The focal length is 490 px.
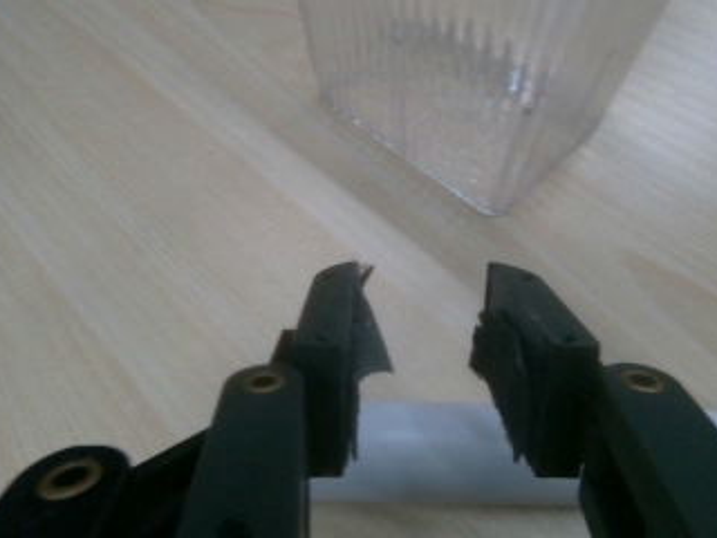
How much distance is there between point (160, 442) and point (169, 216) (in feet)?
0.269

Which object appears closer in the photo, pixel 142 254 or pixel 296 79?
pixel 142 254

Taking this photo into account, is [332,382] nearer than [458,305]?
Yes

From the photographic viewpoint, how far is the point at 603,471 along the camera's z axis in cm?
6.5

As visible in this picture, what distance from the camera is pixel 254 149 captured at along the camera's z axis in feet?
0.653

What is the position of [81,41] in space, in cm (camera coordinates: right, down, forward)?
(-13.4, -11.0, 23.9)

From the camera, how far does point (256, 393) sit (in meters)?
0.067

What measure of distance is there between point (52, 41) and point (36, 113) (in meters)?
0.050

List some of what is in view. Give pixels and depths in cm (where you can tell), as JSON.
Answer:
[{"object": "tube", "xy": [420, 447], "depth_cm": 12.4}, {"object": "clear ribbed plastic container", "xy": [476, 90]}]

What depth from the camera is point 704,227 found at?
17.0cm

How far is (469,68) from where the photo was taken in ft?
0.436

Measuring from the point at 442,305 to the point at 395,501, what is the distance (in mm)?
62

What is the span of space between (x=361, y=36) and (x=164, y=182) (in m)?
0.094

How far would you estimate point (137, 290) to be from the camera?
170 mm

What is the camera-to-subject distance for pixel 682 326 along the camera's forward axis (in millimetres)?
153

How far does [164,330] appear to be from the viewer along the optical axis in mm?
162

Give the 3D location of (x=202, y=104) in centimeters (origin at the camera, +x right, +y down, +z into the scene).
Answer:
(-6.7, -7.1, 21.3)

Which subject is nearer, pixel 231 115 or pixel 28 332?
pixel 28 332
